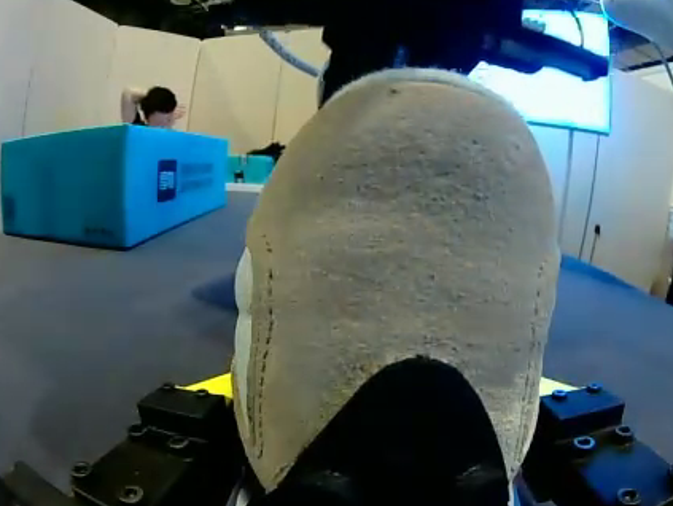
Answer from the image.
Q: Which of pixel [589, 158] and pixel [484, 11] is at the front, depth-wise?
A: pixel [484, 11]
Q: how far away is pixel [323, 223] from the camera in this shot
No need to be exact.
A: 7cm
Q: What distance is pixel [137, 225] from the camera at? No need to be exact.
A: 35cm
Q: What's the depth to pixel [382, 191]? No need to be exact.
A: 6cm
Q: Tell me the distance from the viewpoint to pixel [326, 164]. No need to be exact.
A: 7cm
Q: Give an estimate of the distance between pixel [323, 223] and pixel [484, 11]. No need to be exact.
A: 7cm
